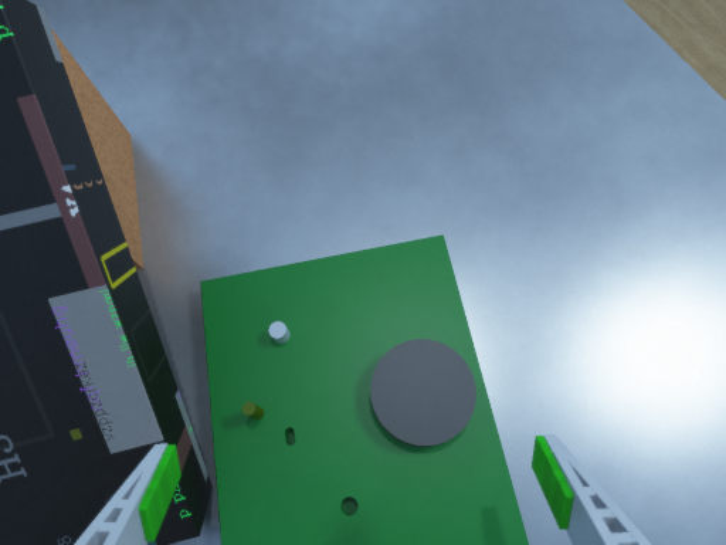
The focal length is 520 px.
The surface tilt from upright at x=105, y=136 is 0 degrees.
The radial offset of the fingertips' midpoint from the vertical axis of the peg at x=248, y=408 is 5.4 cm.
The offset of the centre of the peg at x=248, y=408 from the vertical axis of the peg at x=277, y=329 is 3.7 cm.
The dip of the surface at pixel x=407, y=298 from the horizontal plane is 0 degrees.
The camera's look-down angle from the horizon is 68 degrees.
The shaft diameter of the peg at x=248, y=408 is 0.6 cm.
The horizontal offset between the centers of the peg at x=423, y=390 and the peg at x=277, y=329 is 7.2 cm.
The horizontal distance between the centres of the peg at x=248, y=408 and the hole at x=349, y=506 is 5.7 cm.
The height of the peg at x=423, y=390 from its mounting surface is 1.0 cm.
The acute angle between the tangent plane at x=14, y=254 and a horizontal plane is 37 degrees.
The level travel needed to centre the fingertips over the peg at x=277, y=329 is 7.1 cm.
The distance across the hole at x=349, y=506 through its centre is 0.7 cm.
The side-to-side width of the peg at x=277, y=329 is 0.8 cm.
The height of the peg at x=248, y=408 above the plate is 1.7 cm.
